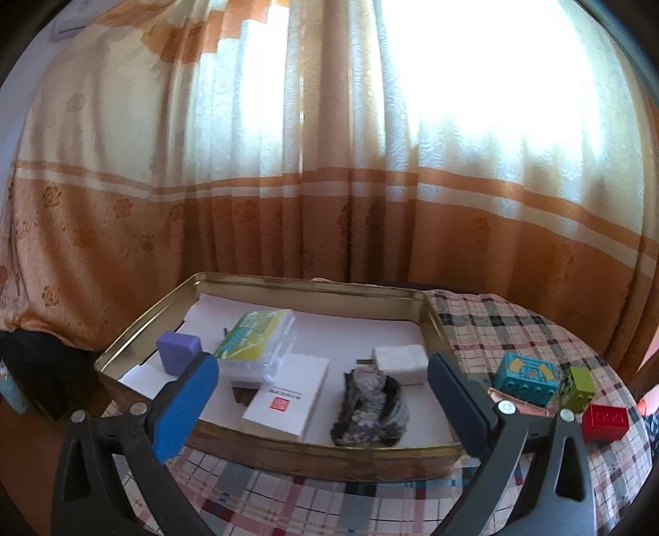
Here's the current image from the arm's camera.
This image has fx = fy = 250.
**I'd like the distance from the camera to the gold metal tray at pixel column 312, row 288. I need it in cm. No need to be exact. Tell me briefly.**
Somewhere near 29 cm.

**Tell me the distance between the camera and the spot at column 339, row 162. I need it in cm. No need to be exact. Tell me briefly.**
That's 51 cm.

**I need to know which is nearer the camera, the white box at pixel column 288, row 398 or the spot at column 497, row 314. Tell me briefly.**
Looks like the white box at pixel column 288, row 398.

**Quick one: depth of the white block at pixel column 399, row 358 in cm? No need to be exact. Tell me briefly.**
20 cm or so.

